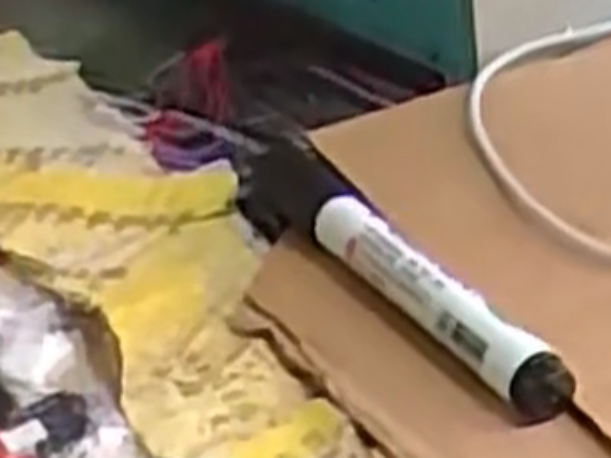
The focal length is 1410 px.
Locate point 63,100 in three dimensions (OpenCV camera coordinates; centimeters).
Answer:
(-8.2, -4.3, 49.5)

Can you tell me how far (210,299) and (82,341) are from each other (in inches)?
1.42

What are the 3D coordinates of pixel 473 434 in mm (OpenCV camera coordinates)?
(39, 48, 325)

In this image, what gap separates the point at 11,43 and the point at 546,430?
29.9cm

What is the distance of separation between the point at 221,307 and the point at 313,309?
2.9 cm

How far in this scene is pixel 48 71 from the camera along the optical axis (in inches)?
20.20

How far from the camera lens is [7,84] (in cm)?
51.3

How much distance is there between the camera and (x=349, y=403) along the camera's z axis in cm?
34.1

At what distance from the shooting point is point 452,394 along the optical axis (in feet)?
1.103

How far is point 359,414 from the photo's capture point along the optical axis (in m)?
0.337

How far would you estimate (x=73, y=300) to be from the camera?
400mm

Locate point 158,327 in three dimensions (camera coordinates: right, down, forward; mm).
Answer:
(-39, 27, 385)

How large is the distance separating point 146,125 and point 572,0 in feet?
0.575

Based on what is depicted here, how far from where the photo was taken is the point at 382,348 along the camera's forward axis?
13.89 inches

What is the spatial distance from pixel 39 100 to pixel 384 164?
120mm

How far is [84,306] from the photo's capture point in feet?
1.302

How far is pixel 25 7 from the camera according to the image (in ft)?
2.056

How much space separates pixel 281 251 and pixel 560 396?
0.338ft
